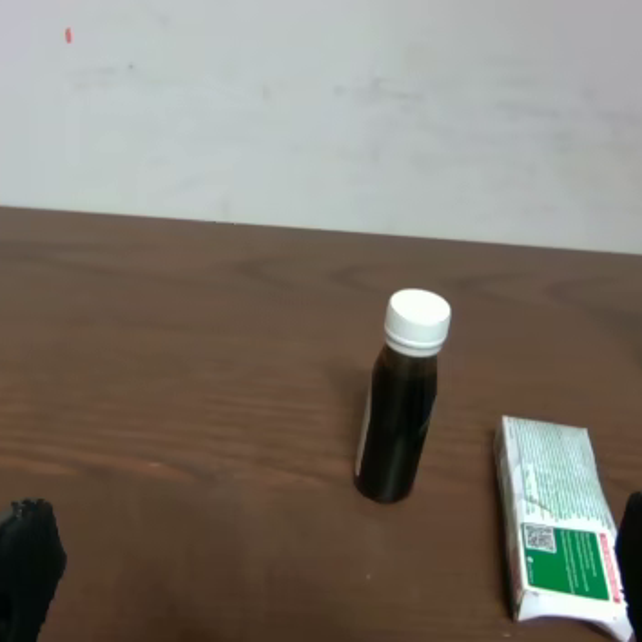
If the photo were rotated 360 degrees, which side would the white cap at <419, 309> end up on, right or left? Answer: right
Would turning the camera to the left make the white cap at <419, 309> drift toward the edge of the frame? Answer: yes
